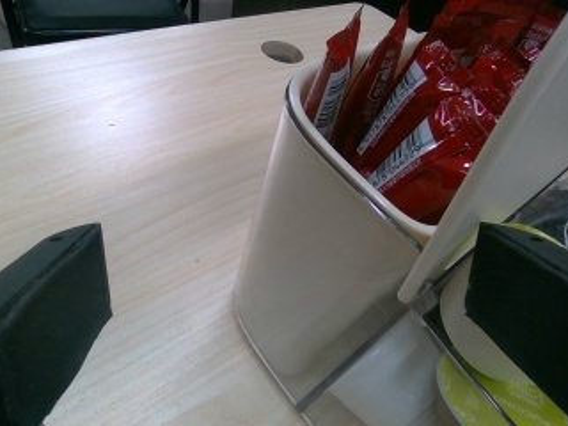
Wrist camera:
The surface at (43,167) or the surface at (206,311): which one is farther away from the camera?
The surface at (43,167)
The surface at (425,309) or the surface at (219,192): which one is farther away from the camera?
The surface at (219,192)
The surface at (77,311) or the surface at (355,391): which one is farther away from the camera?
The surface at (355,391)
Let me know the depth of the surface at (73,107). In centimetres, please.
Approximately 28.9 centimetres
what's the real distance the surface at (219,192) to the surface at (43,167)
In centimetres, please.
Approximately 12.0 centimetres
